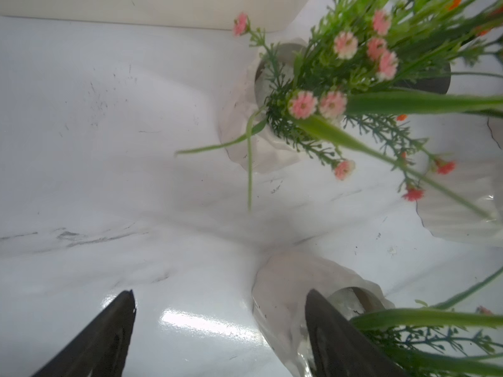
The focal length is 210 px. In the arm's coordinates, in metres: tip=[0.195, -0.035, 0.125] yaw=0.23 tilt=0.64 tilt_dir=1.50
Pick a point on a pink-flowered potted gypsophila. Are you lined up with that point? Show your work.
Pink-flowered potted gypsophila: pixel (379, 45)
Going straight down, the gripper lands at: (195, 256)
Gap right in the image ≈ 0.065 m
Gap up in the image ≈ 0.105 m
Image right, in the arm's axes = (cos(yaw), sin(yaw)) = (cos(0.23), sin(0.23)) = (0.974, 0.228)
Image up, in the arm's axes = (-sin(yaw), cos(yaw)) = (-0.228, 0.974)
Move = gap right * image right + gap up * image up = 0.065 * (0.974, 0.228) + 0.105 * (-0.228, 0.974) = (0.039, 0.117) m
New position = tip + move = (0.195, -0.035) + (0.039, 0.117) = (0.234, 0.082) m
Distance to move = sqrt(0.039^2 + 0.117^2) = 0.123 m
Lined up (within 0.02 m)? 0.123 >= 0.02, so no
